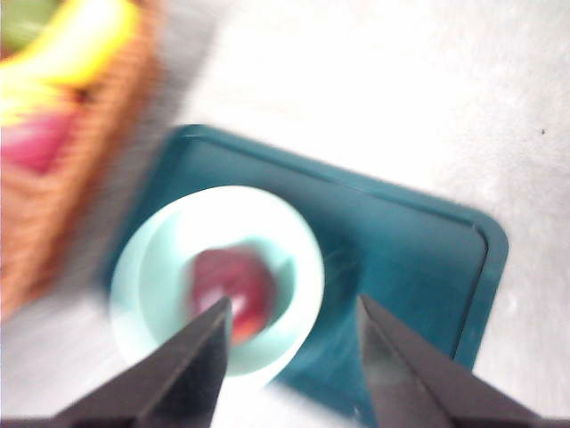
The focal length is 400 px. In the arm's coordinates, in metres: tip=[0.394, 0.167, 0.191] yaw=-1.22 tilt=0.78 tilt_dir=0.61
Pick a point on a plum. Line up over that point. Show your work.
Plum: at (232, 272)
Going straight down, the gripper lands at: (348, 344)
Offset right in the image: about -0.058 m
Offset up in the image: about 0.035 m
Image right, in the arm's axes = (cos(yaw), sin(yaw)) = (cos(-1.22), sin(-1.22)) = (0.344, -0.939)
Image up, in the arm's axes = (-sin(yaw), cos(yaw)) = (0.939, 0.344)
Move = offset right * image right + offset up * image up = -0.058 * (0.344, -0.939) + 0.035 * (0.939, 0.344) = (0.013, 0.067) m
New position = tip + move = (0.394, 0.167) + (0.013, 0.067) = (0.407, 0.234) m
Distance to move = sqrt(0.013^2 + 0.067^2) = 0.068 m
Lined up before moving (within 0.02 m)? 0.068 >= 0.02, so no
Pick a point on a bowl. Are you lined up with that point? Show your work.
Bowl: at (226, 216)
Going straight down, the gripper lands at: (348, 344)
Offset right in the image: about -0.076 m
Offset up in the image: about 0.081 m
Image right, in the arm's axes = (cos(yaw), sin(yaw)) = (cos(-1.22), sin(-1.22)) = (0.344, -0.939)
Image up, in the arm's axes = (-sin(yaw), cos(yaw)) = (0.939, 0.344)
Move = offset right * image right + offset up * image up = -0.076 * (0.344, -0.939) + 0.081 * (0.939, 0.344) = (0.050, 0.099) m
New position = tip + move = (0.394, 0.167) + (0.050, 0.099) = (0.444, 0.266) m
Distance to move = sqrt(0.050^2 + 0.099^2) = 0.111 m
Lined up (within 0.02 m)? 0.111 >= 0.02, so no
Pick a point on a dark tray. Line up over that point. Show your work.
Dark tray: at (426, 254)
Going straight down, the gripper lands at: (348, 344)
Offset right in the image: about 0.055 m
Offset up in the image: about 0.057 m
Image right, in the arm's axes = (cos(yaw), sin(yaw)) = (cos(-1.22), sin(-1.22)) = (0.344, -0.939)
Image up, in the arm's axes = (-sin(yaw), cos(yaw)) = (0.939, 0.344)
Move = offset right * image right + offset up * image up = 0.055 * (0.344, -0.939) + 0.057 * (0.939, 0.344) = (0.072, -0.032) m
New position = tip + move = (0.394, 0.167) + (0.072, -0.032) = (0.466, 0.135) m
Distance to move = sqrt(0.072^2 + (-0.032)^2) = 0.079 m
Lined up before moving (within 0.02 m)? 0.079 >= 0.02, so no
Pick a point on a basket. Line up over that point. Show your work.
Basket: at (42, 205)
Going straight down, the gripper lands at: (348, 344)
Offset right in the image: about -0.188 m
Offset up in the image: about 0.083 m
Image right, in the arm's axes = (cos(yaw), sin(yaw)) = (cos(-1.22), sin(-1.22)) = (0.344, -0.939)
Image up, in the arm's axes = (-sin(yaw), cos(yaw)) = (0.939, 0.344)
Move = offset right * image right + offset up * image up = -0.188 * (0.344, -0.939) + 0.083 * (0.939, 0.344) = (0.013, 0.205) m
New position = tip + move = (0.394, 0.167) + (0.013, 0.205) = (0.407, 0.372) m
Distance to move = sqrt(0.013^2 + 0.205^2) = 0.205 m
Lined up before moving (within 0.02 m)? 0.205 >= 0.02, so no
